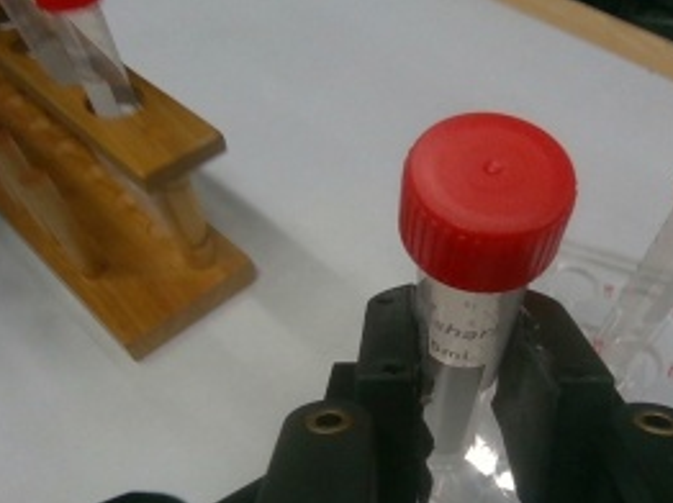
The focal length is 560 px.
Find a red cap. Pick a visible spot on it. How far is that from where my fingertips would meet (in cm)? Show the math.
Where the fingertips would meet: at (449, 337), depth ≈ 11.2 cm
Red cap: at (486, 175), depth ≈ 5.2 cm
Ahead = object depth − fingertip depth = 5.2 − 11.2 = -6.0 cm
Right of the fingertips ≈ -0.1 cm
Down from the fingertips ≈ -1.9 cm
Total distance = √(ahead² + right² + down²) = √((-6.0)² + (-0.1)² + (-1.9)²) = 6.3 cm
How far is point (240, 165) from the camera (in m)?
0.33
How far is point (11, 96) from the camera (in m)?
0.33
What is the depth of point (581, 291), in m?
0.19
